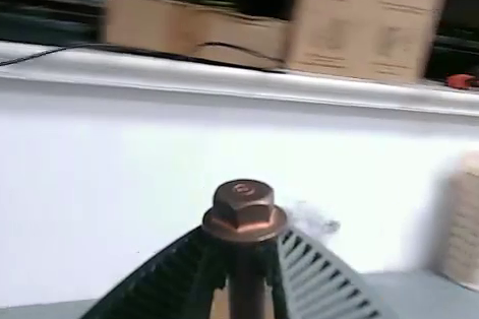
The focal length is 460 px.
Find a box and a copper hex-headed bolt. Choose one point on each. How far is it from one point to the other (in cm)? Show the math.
Box: pixel (138, 22), depth ≈ 47.6 cm
Copper hex-headed bolt: pixel (243, 215), depth ≈ 11.4 cm
Gap in the image plane ≈ 19.1 cm
Depth gap = 47.6 - 11.4 = 36.2 cm
Total distance = √(gap in the image plane² + depth gap²) = √(19.1² + 36.2²) = 40.9 cm
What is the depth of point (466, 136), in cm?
63.8
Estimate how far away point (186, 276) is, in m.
0.102
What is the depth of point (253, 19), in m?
0.497
